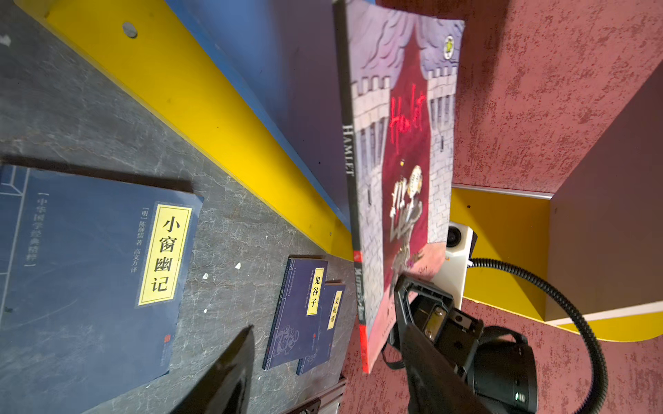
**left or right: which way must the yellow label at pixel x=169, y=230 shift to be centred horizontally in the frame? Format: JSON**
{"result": "right"}

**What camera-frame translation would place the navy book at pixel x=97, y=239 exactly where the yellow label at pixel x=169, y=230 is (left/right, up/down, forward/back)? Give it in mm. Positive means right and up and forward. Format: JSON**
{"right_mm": 29, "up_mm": 2, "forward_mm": 42}

